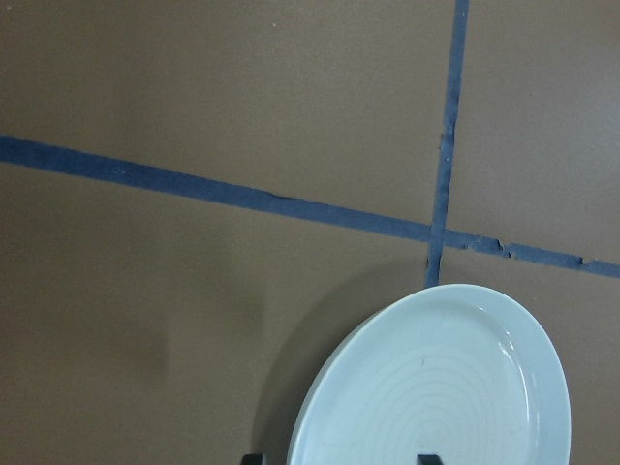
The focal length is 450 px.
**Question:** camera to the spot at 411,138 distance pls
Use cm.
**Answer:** 24.4

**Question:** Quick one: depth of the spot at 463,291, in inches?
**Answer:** 9.5

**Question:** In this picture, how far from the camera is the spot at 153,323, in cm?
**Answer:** 18.8

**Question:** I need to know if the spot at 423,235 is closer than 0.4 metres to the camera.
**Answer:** Yes.

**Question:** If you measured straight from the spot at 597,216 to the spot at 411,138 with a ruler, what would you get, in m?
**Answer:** 0.165

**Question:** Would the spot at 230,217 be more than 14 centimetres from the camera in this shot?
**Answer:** Yes.

